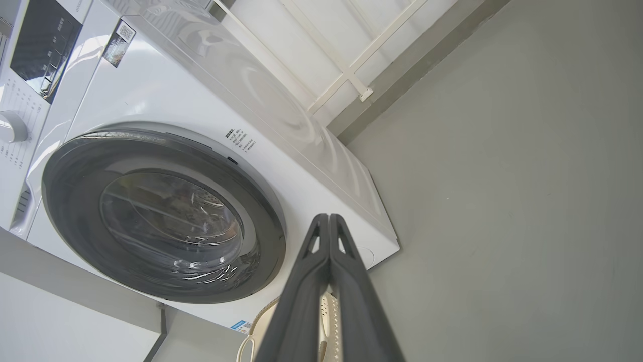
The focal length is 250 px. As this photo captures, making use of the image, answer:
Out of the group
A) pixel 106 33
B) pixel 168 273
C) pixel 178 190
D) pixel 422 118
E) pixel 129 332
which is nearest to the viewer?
pixel 106 33

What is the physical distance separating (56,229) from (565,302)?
853mm

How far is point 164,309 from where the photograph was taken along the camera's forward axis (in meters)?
1.478

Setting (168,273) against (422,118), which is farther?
(422,118)

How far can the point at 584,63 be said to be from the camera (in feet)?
1.694

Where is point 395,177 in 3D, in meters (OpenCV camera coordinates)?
(0.235, -0.007, 0.778)

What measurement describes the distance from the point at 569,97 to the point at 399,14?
0.732 metres

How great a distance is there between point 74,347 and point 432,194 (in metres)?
1.882

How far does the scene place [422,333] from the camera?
1.473ft

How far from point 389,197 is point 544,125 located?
1.285 feet

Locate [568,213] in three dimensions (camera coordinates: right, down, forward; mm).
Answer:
(404, 56, 387)

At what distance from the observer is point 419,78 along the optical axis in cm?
102.8

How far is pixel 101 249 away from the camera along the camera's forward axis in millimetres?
512

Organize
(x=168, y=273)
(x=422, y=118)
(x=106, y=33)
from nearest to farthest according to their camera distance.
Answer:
(x=106, y=33) → (x=168, y=273) → (x=422, y=118)

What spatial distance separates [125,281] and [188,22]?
57.0cm

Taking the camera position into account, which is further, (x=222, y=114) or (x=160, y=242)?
(x=160, y=242)

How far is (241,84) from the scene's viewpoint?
0.466 m

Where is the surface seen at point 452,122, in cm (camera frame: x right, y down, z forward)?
(39.5, -17.0, 73.6)

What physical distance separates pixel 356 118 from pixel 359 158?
172 mm

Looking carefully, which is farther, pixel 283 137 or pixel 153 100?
pixel 283 137

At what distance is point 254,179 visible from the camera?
1.389 feet

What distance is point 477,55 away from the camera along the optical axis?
0.841 metres

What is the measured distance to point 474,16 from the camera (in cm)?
91.2
